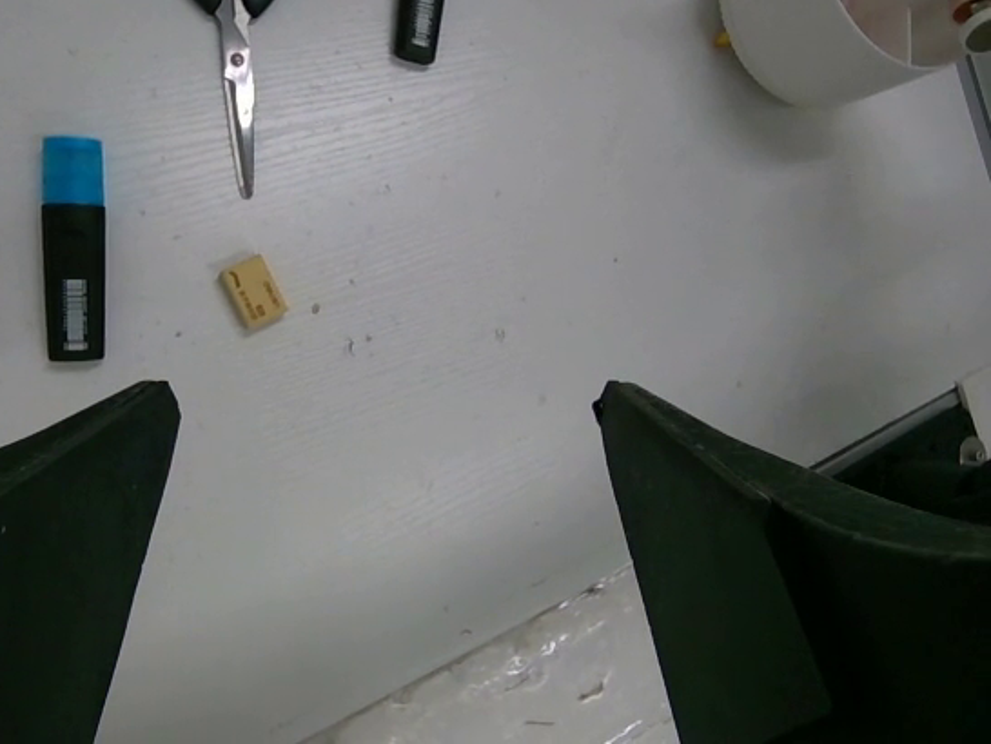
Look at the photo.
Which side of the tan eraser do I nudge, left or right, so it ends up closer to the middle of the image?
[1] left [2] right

1

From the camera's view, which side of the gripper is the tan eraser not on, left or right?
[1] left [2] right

2

